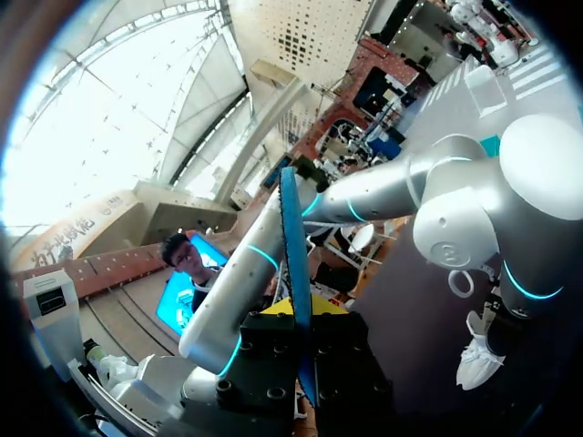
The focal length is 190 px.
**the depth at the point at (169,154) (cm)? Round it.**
499 centimetres.

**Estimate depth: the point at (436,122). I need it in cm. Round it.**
286 centimetres.

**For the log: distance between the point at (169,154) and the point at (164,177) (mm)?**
874 millimetres.

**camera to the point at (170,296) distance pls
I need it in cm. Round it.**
133 centimetres.

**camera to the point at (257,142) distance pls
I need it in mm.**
6898 millimetres.

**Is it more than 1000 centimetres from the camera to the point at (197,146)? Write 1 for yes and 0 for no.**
0

